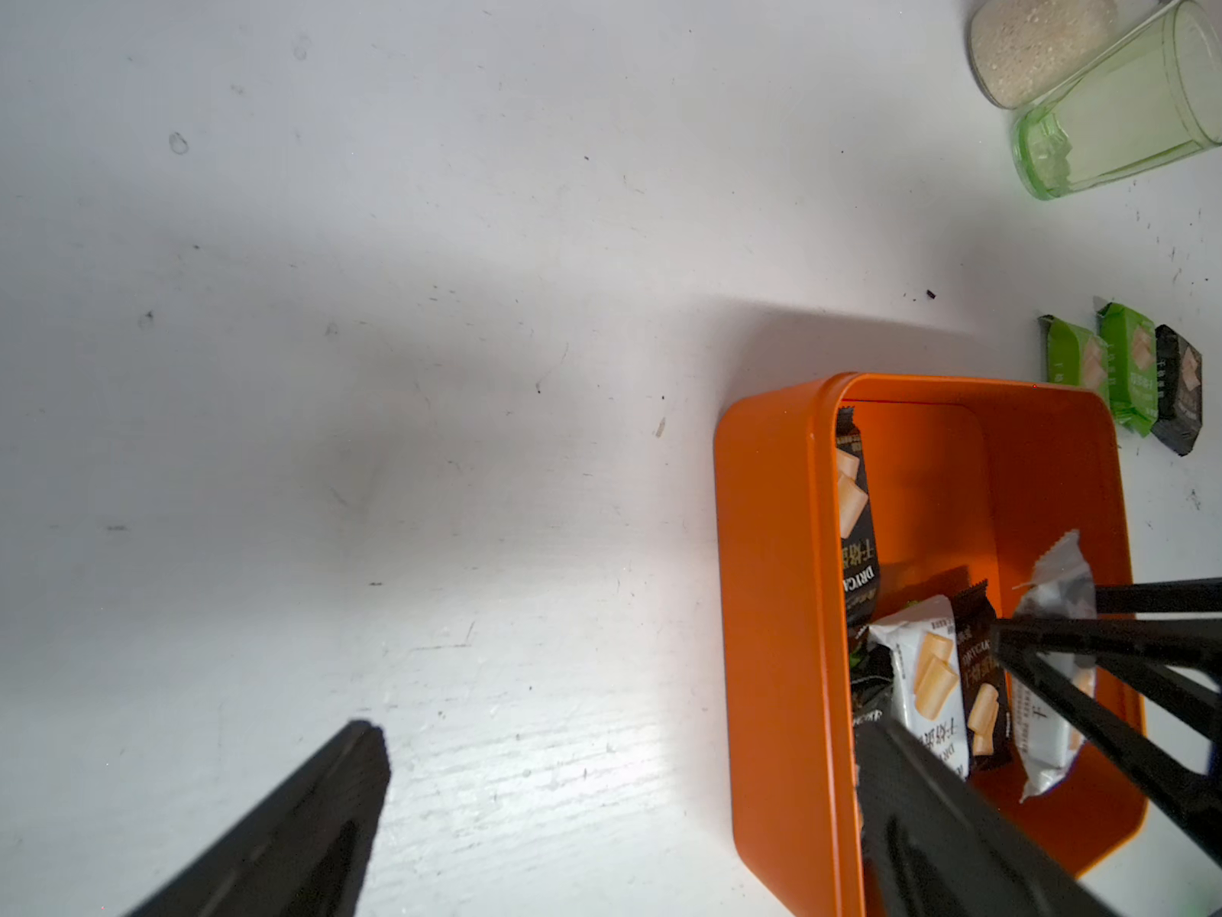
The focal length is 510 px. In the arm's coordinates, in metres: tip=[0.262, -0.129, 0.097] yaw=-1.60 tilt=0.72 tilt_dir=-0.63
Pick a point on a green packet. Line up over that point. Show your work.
Green packet: pixel (1129, 335)
Spot straight below the gripper: (510, 637)
Offset right in the picture ≈ 0.413 m
Offset up in the picture ≈ 0.147 m
Picture right, in the arm's axes = (cos(yaw), sin(yaw)) = (cos(-1.60), sin(-1.60)) = (-0.029, -1.000)
Picture up, in the arm's axes = (-sin(yaw), cos(yaw)) = (1.000, -0.029)
Move = offset right × picture right + offset up × picture up = 0.413 × (-0.029, -1.000) + 0.147 × (1.000, -0.029) = (0.135, -0.417) m
Target = tip + move = (0.262, -0.129) + (0.135, -0.417) = (0.397, -0.546) m
Distance to move = √(0.135² + (-0.417)²) = 0.438 m
Lined up before moving (within 0.02 m)? 0.438 ≥ 0.02, so no
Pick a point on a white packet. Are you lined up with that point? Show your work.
White packet: pixel (916, 632)
Spot straight below the gripper: (510, 637)
Offset right in the picture ≈ 0.155 m
Offset up in the picture ≈ -0.007 m
Picture right, in the arm's axes = (cos(yaw), sin(yaw)) = (cos(-1.60), sin(-1.60)) = (-0.029, -1.000)
Picture up, in the arm's axes = (-sin(yaw), cos(yaw)) = (1.000, -0.029)
Move = offset right × picture right + offset up × picture up = 0.155 × (-0.029, -1.000) + (-0.007) × (1.000, -0.029) = (-0.011, -0.155) m
Target = tip + move = (0.262, -0.129) + (-0.011, -0.155) = (0.251, -0.284) m
Distance to move = √((-0.011)² + (-0.155)²) = 0.155 m
Lined up (within 0.02 m)? 0.155 ≥ 0.02, so no
